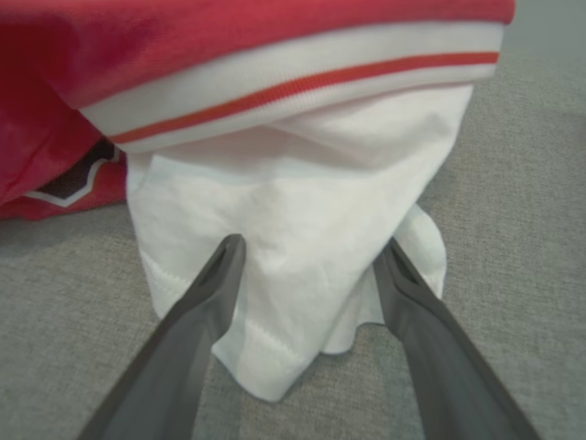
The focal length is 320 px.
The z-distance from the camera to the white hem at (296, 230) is 3.8 inches.
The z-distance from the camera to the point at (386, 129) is 3.5 inches.
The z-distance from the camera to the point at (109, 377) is 4.0 inches.
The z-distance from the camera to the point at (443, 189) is 5.7 inches.
